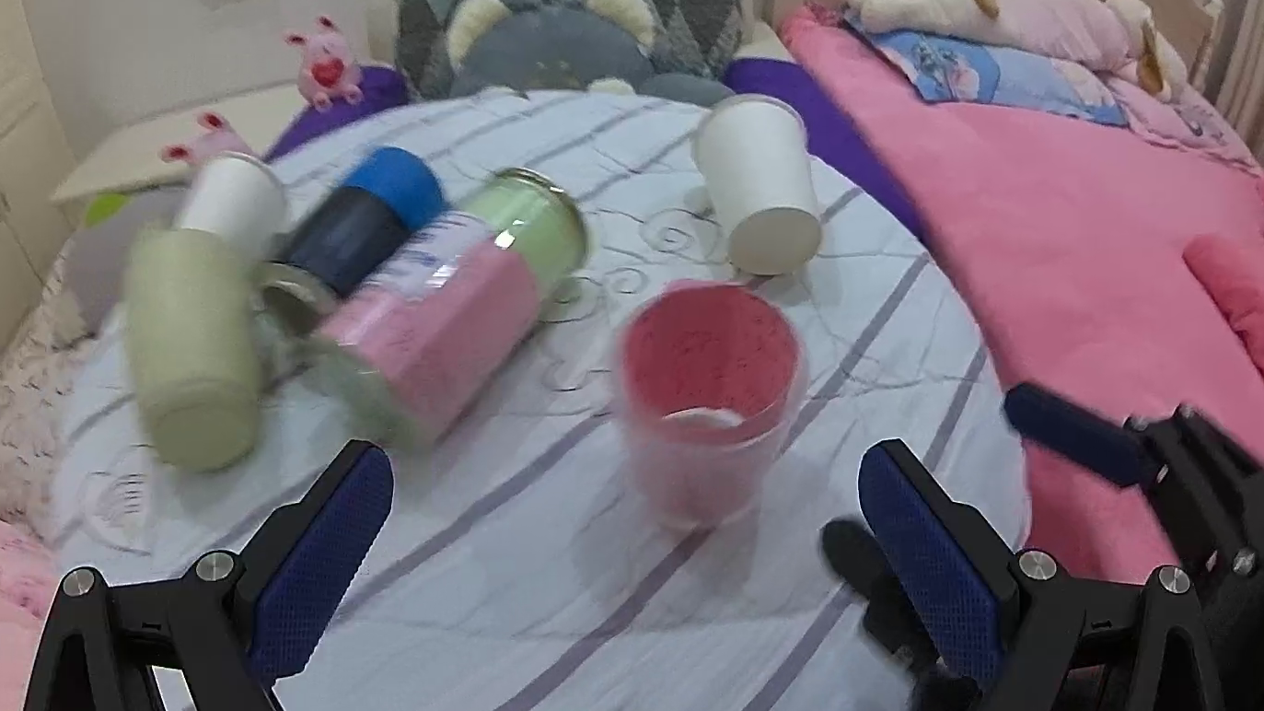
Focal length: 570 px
the pink cup @ x=708, y=364 breadth ... 0.056 meters
required jaw opening for the white paper cup @ x=749, y=147 ... 0.055 meters
depth order the pink-labelled can @ x=411, y=346 vs the blue-capped dark can @ x=391, y=192 - farther ... the blue-capped dark can
the pink cup @ x=708, y=364 distance from lens ... 0.216 meters
camera-to-white paper cup @ x=749, y=147 distance ... 0.292 meters
